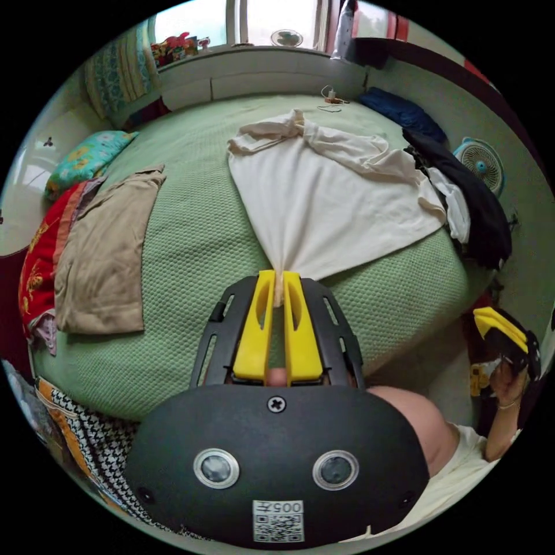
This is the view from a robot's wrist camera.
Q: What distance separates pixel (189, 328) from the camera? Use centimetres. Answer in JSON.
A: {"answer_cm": 22.4}
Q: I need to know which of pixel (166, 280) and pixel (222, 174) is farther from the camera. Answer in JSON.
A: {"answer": "pixel (222, 174)"}
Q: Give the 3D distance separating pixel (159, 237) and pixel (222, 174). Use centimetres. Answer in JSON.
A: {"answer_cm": 20.2}
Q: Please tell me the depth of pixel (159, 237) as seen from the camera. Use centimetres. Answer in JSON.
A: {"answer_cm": 26.0}
